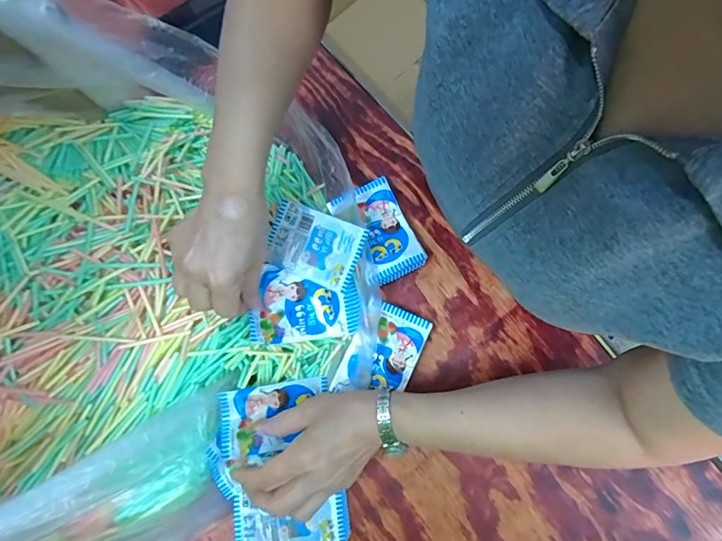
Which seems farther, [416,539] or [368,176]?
[368,176]

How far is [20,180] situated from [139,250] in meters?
0.124

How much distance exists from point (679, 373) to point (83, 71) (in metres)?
0.526

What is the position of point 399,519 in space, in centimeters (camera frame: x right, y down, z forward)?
(4.0, 25.3, 42.6)

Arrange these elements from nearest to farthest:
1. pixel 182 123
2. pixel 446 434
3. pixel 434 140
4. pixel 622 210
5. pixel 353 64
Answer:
pixel 622 210, pixel 434 140, pixel 446 434, pixel 182 123, pixel 353 64

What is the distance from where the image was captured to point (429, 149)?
290mm

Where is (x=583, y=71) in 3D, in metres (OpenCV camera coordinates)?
(0.105, -0.094, 0.191)

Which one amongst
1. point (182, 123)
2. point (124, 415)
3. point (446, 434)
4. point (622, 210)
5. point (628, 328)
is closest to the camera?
point (622, 210)

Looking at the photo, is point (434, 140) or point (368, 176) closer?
point (434, 140)

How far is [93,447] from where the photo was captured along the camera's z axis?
379mm

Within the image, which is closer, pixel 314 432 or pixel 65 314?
pixel 314 432

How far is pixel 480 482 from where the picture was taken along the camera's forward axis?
43.1 centimetres

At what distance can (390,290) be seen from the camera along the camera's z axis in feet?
1.550

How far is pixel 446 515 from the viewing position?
428 millimetres

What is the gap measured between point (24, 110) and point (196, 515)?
1.354 feet

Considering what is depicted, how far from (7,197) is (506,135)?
45.6cm

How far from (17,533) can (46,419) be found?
111 millimetres

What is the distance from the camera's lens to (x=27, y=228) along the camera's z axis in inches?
16.41

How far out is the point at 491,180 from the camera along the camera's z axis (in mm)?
251

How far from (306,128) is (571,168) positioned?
0.975 ft

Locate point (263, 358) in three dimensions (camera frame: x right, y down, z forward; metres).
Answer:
(-0.097, 0.089, 0.436)

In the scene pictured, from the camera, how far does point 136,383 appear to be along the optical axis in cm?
40.3

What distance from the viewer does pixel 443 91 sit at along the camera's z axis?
25.7 centimetres
